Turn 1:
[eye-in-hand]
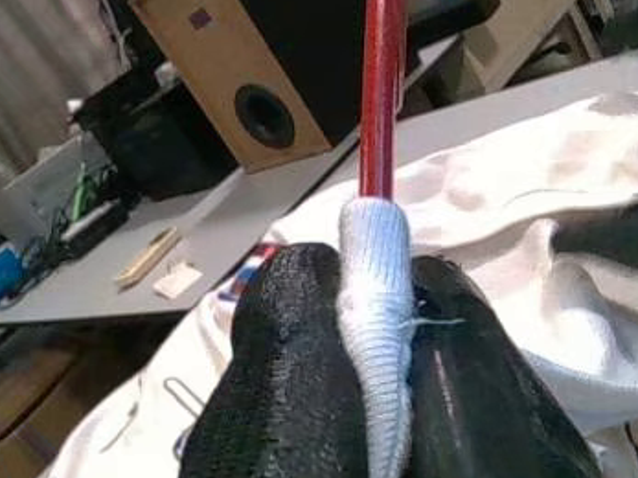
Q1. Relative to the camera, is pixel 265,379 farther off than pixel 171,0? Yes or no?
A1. No.

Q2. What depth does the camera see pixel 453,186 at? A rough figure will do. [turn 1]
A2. 29 centimetres.

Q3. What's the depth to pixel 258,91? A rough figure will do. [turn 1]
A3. 110 centimetres.

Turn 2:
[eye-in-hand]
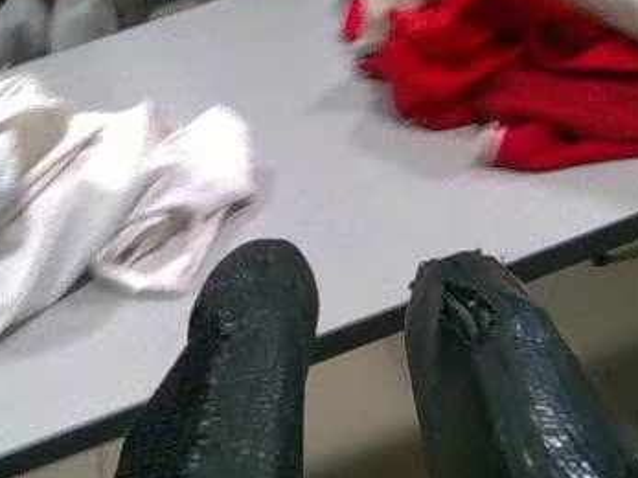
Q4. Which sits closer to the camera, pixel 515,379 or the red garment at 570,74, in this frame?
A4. Pixel 515,379.

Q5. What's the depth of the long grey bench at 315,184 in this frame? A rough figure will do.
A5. 44 centimetres.

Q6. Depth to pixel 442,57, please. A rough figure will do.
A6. 47 centimetres.

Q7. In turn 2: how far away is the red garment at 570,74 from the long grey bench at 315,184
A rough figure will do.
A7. 16 centimetres.

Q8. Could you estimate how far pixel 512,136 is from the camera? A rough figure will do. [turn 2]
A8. 42 centimetres.

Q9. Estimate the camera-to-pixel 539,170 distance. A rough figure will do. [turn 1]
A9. 26 centimetres.

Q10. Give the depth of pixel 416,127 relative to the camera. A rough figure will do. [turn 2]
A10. 47 centimetres.

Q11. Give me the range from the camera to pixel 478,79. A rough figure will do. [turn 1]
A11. 128 centimetres.

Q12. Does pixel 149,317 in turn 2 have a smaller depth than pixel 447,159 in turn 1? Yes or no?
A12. No.

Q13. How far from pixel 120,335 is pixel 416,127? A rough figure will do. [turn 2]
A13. 23 centimetres.

